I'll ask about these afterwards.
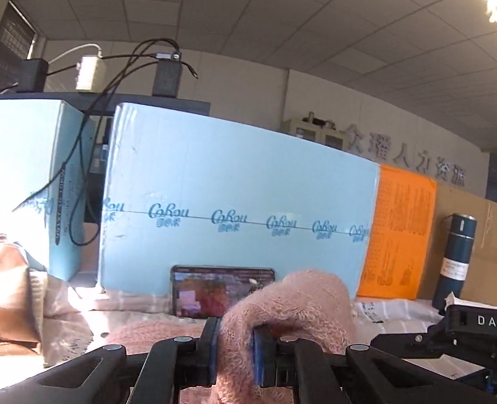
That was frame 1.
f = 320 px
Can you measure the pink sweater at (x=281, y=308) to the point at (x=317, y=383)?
~5.3 centimeters.

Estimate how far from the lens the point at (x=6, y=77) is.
~273.4 centimeters.

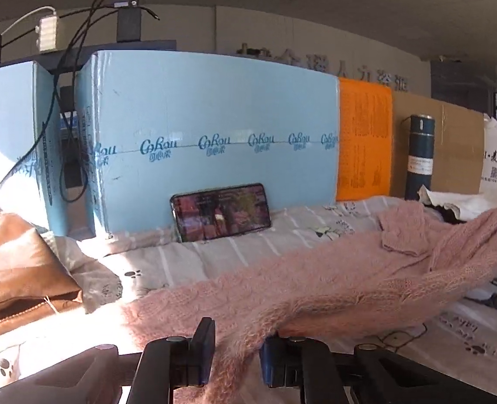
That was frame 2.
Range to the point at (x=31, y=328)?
~20.2 centimeters.

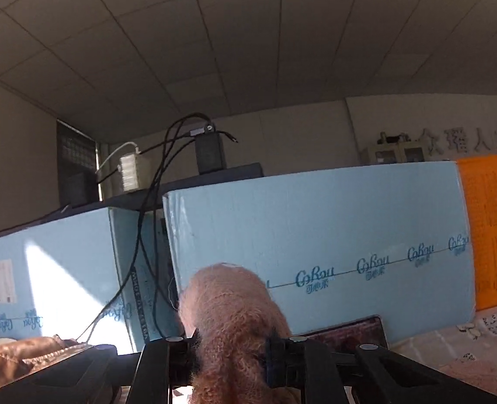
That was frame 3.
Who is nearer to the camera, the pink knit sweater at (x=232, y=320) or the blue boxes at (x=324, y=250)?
The pink knit sweater.

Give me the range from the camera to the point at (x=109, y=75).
~269.8 centimeters.

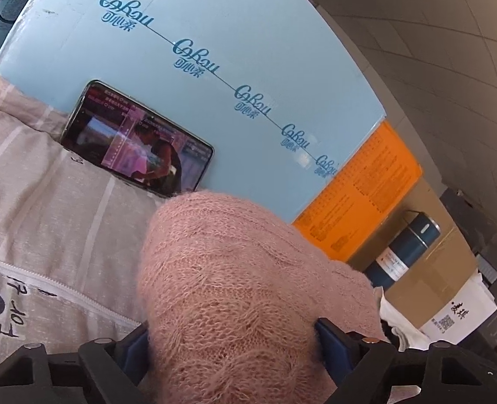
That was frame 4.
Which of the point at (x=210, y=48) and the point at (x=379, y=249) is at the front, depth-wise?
The point at (x=210, y=48).

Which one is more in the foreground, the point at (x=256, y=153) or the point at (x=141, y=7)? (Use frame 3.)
The point at (x=141, y=7).

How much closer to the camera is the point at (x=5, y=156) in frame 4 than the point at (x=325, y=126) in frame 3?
398.5 centimeters.

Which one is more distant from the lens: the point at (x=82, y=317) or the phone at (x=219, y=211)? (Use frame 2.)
The phone at (x=219, y=211).

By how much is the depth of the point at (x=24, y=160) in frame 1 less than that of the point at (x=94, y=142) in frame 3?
371.0 centimeters.

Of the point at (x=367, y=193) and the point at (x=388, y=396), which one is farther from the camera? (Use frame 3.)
The point at (x=367, y=193).

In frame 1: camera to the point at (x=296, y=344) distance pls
~9.5 centimeters.

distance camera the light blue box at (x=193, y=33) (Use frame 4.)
~28.5 centimeters.

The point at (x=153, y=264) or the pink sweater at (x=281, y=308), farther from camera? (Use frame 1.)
The point at (x=153, y=264).

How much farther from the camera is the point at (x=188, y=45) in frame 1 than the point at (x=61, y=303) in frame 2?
358.2 centimeters.

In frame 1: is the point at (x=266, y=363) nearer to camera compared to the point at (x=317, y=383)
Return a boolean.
False

